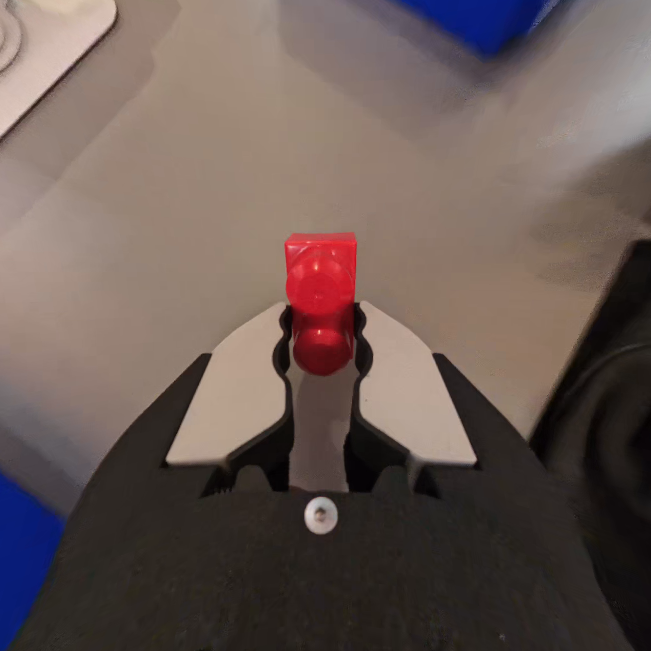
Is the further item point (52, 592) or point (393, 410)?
point (393, 410)

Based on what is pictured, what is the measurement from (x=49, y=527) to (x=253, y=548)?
231 millimetres

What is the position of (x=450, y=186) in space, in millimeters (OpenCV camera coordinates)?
(102, -114, 223)

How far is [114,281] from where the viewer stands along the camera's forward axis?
0.706ft

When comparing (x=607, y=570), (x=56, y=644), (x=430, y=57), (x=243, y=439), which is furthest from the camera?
(x=430, y=57)

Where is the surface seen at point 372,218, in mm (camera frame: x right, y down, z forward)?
(38, -86, 220)

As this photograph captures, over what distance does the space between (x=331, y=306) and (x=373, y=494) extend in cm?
6.9

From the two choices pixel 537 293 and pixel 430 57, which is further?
pixel 430 57

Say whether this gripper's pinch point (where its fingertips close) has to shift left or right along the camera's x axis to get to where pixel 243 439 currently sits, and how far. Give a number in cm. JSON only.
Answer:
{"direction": "left", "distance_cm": 1.9}

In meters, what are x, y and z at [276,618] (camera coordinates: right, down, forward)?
(-0.007, 0.041, 0.038)

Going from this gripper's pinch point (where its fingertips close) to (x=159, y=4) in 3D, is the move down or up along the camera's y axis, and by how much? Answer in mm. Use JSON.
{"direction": "up", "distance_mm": 298}

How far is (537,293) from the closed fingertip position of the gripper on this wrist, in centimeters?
17.4

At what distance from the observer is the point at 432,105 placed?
0.237 meters

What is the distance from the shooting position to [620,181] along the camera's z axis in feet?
0.723

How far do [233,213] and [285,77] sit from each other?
0.139 metres

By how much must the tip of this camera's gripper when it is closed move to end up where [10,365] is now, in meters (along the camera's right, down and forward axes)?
(-0.237, 0.040, 0.063)

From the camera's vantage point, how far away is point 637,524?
192mm

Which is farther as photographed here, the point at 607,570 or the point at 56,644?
the point at 607,570

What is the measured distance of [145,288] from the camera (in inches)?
8.42

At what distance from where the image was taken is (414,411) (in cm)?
7.3

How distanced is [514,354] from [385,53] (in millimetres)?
284

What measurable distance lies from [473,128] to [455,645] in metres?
0.307

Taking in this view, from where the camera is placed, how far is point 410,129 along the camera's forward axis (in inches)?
9.18

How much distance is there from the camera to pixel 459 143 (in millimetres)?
230

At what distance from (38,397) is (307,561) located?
0.861ft

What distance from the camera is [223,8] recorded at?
0.259m

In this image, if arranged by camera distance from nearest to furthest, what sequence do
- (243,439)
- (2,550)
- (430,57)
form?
1. (243,439)
2. (2,550)
3. (430,57)
